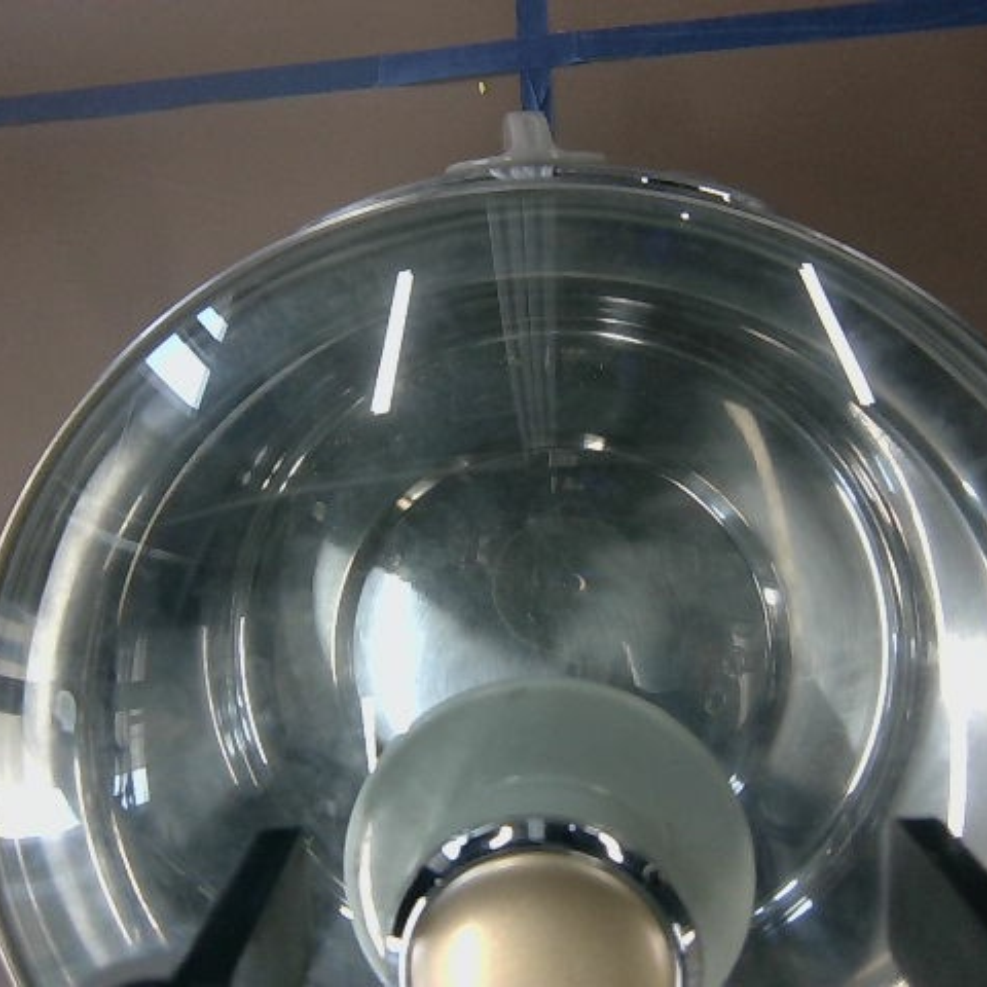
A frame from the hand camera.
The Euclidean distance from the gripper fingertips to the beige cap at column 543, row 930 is 3.1 cm.
